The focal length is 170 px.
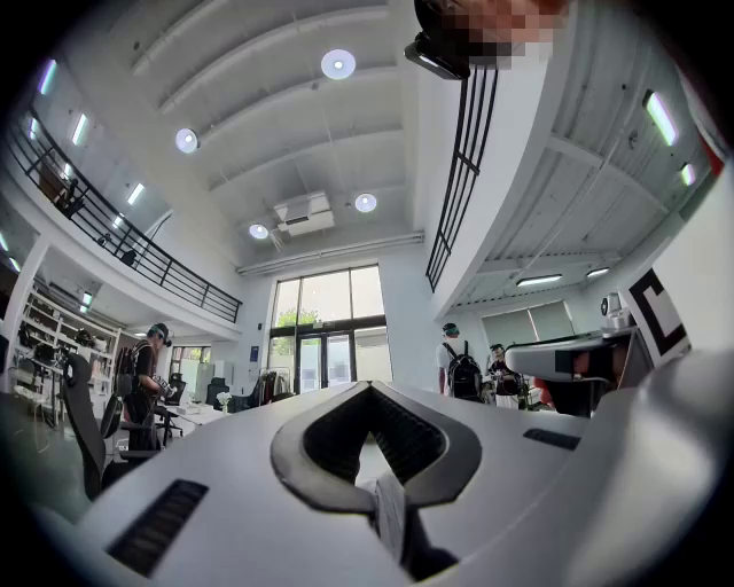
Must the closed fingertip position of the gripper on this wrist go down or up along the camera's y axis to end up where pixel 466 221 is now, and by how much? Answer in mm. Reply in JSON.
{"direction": "up", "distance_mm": 1149}

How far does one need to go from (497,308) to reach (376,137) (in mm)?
5546

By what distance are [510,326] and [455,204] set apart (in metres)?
3.702

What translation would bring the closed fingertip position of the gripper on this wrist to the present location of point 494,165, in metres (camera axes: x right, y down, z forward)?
(1.340, -1.424, 1.210)

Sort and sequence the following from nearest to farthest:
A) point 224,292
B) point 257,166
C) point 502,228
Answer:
point 502,228 → point 257,166 → point 224,292

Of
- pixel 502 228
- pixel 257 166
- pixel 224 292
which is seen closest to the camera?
pixel 502 228

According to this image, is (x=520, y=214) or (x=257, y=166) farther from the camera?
(x=257, y=166)

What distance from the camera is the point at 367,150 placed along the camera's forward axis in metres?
3.723

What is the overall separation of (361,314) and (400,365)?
1.765m

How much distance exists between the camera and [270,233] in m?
4.896

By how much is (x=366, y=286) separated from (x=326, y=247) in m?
1.880

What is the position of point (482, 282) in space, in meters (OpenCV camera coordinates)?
(2.377, -0.263, 3.183)

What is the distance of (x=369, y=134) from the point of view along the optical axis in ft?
10.975

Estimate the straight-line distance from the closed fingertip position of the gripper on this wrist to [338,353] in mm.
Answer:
4811

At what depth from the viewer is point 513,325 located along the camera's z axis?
155.65 inches

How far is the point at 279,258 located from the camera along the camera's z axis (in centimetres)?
536.7

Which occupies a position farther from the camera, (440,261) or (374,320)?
(374,320)

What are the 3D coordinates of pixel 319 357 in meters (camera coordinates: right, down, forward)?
(-1.329, 1.739, 4.616)

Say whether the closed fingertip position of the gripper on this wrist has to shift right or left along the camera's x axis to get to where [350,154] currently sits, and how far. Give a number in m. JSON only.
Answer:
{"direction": "left", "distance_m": 0.436}

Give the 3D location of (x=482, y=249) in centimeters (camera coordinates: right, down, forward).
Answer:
(152.2, -60.8, 200.2)

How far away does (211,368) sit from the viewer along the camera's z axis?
4.153 metres

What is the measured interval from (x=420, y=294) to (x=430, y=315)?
68.4 centimetres

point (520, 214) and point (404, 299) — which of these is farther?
point (404, 299)

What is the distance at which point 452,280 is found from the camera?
298.6 cm

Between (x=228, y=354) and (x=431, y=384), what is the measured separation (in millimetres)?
6181

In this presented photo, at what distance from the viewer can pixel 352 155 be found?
12.495 feet

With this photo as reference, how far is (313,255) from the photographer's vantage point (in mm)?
5285
